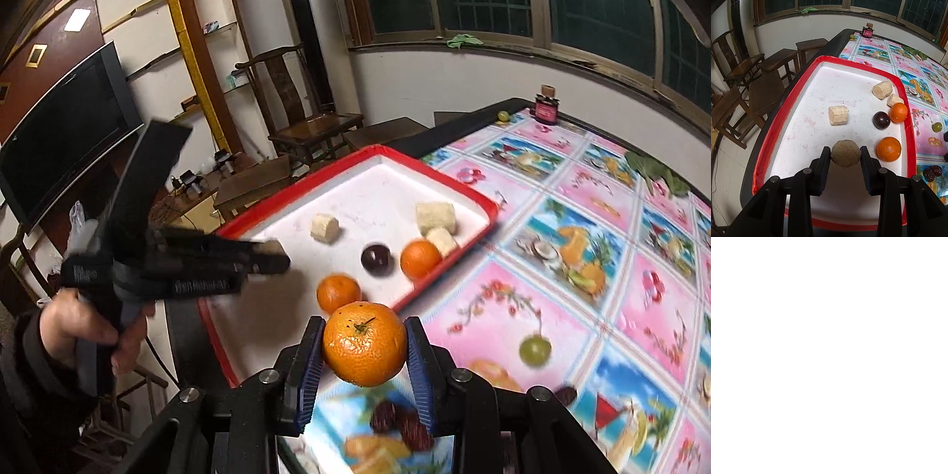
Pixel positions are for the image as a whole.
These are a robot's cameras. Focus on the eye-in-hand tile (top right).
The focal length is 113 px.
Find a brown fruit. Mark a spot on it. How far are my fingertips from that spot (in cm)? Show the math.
Where the fingertips would meet: at (844, 149), depth ≈ 13.1 cm
Brown fruit: at (846, 155), depth ≈ 10.5 cm
Forward = object depth − fingertip depth = 10.5 − 13.1 = -2.6 cm
Right of the fingertips ≈ 0.2 cm
Down from the fingertips ≈ -0.1 cm
Total distance = √(forward² + right² + down²) = √((-2.6)² + 0.2² + (-0.1)²) = 2.6 cm
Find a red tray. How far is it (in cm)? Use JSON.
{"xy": [908, 118], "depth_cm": 18.1}
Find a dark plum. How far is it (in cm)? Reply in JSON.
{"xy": [881, 120], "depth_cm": 17.1}
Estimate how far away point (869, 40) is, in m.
0.464
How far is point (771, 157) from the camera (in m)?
0.126
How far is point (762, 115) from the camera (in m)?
0.539
